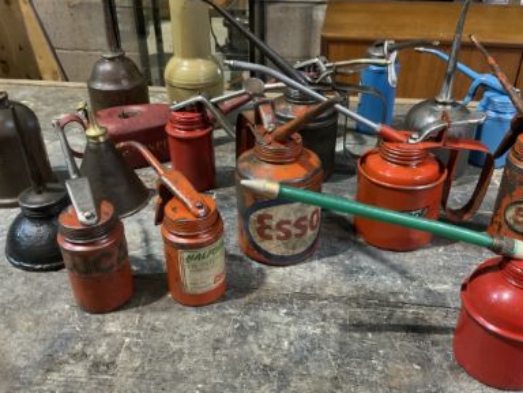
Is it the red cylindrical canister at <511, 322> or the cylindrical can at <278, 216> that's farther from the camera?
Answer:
cylindrical can
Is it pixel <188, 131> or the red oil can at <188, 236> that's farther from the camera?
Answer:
pixel <188, 131>
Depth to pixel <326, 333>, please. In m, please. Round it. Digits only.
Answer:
0.70
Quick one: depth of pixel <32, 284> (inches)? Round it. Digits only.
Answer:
30
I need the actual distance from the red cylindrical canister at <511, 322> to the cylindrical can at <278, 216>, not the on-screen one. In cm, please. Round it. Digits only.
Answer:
25
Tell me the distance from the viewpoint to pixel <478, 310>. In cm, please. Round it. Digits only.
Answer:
63
